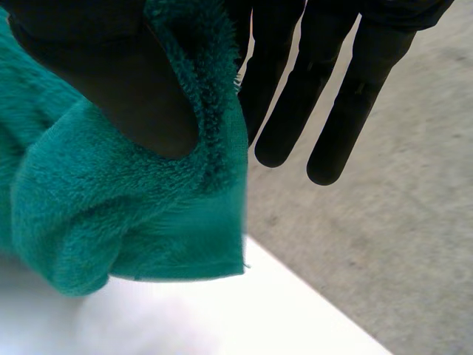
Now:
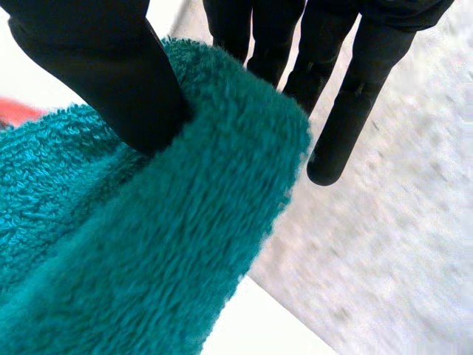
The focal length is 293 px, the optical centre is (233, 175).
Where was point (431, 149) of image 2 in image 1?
hidden
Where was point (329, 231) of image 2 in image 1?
hidden
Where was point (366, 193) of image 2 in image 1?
hidden
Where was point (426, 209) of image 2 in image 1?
hidden
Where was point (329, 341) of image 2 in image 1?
[261, 241]
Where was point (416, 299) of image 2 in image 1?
[328, 206]
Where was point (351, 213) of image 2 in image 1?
hidden
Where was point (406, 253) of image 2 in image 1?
hidden
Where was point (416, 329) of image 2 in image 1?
[325, 228]
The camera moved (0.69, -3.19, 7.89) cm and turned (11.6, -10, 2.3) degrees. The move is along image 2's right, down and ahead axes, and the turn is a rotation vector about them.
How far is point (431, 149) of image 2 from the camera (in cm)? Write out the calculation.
In image 1: hidden, so can't triangulate
Depth by eye ~ 51.6 cm
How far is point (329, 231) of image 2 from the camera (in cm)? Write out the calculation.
In image 1: hidden, so can't triangulate
Depth by eye ~ 59.9 cm
